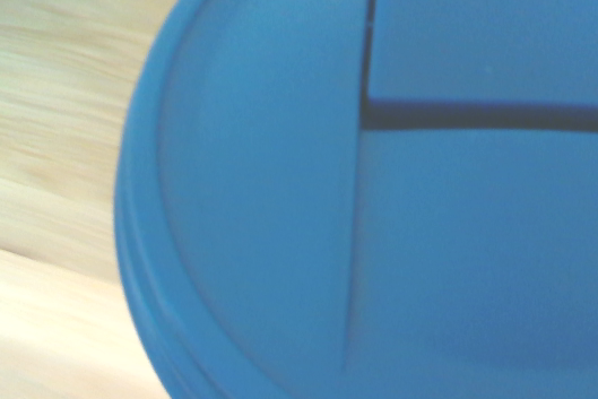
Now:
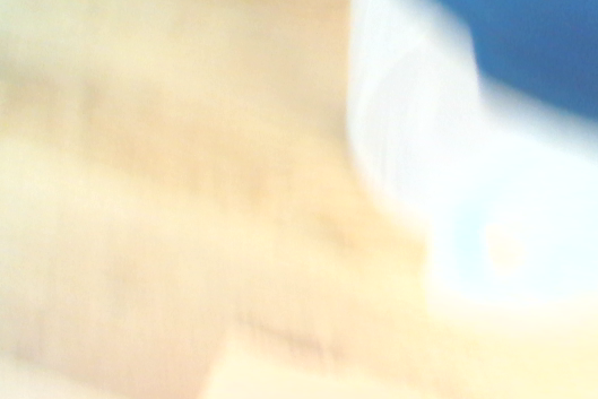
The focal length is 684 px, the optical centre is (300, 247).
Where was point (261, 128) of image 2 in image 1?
[9, 106]
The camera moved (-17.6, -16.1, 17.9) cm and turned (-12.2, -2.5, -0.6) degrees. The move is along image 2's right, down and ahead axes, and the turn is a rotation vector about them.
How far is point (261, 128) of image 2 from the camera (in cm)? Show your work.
Same point in image 1: (9, 106)
Lens distortion: small
Corrected for the turn = (9, 106) rotated by (12.2, 2.5, 0.6) degrees = (27, -54)
Shift in x = 27 - 261 = -234 px
Pixels from centre = 27 - 300 = -273 px
Depth = (focal length * move right - pixels from centre * move ahead) / shift = (684 * (-17.6) - (-273) * 17.9) / (-234) = (-12038.4 - (-4886.7)) / (-234) = -7151.7 / (-234) = 30.6 cm
